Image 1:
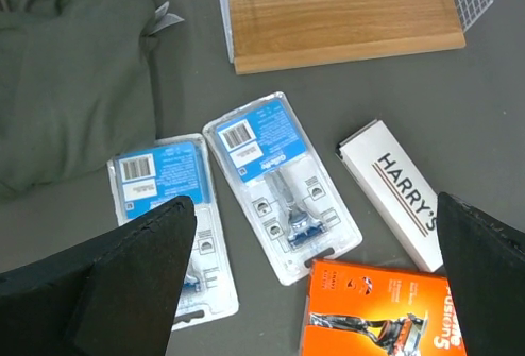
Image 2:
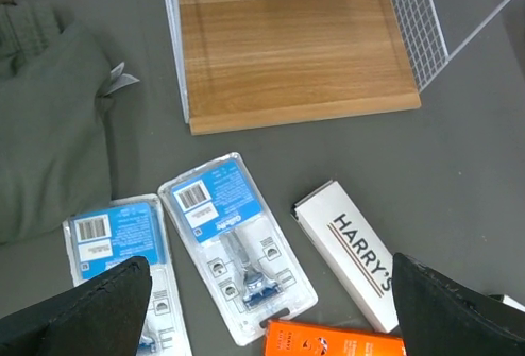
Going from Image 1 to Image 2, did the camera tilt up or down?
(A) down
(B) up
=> B
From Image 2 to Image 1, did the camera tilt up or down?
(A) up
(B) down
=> B
